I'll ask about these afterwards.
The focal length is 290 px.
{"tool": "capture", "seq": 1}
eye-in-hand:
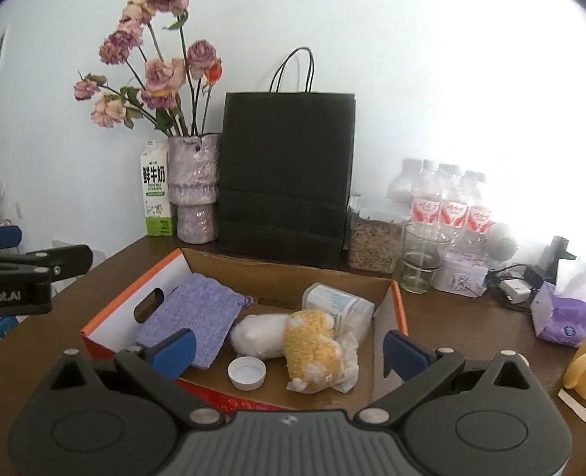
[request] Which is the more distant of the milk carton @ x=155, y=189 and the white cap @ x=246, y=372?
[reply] The farther one is the milk carton.
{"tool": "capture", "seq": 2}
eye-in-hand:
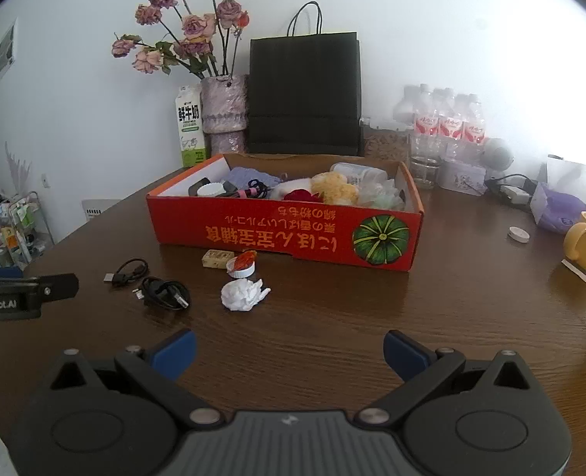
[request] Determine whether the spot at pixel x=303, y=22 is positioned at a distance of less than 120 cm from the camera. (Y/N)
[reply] Y
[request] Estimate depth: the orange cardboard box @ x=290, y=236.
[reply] 31.0 cm, roughly.
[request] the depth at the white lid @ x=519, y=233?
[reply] About 36.3 cm from the camera.
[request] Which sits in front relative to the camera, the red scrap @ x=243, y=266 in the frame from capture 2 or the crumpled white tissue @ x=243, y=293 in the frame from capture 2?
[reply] The crumpled white tissue.
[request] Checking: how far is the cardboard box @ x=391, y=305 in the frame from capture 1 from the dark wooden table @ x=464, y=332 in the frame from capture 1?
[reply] 16.1 cm or so.
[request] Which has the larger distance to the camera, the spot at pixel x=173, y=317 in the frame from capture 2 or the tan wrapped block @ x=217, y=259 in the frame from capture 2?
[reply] I think the tan wrapped block @ x=217, y=259 in the frame from capture 2.
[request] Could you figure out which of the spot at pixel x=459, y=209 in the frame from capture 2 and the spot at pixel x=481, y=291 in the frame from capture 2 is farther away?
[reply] I'd go with the spot at pixel x=459, y=209 in the frame from capture 2.
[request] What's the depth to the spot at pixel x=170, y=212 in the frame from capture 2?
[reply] It's 33.3 cm away.
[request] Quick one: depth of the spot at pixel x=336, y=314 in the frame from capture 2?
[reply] Roughly 24.6 cm.
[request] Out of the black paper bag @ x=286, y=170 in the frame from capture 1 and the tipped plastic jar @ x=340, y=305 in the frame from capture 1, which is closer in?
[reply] The tipped plastic jar sits closer.
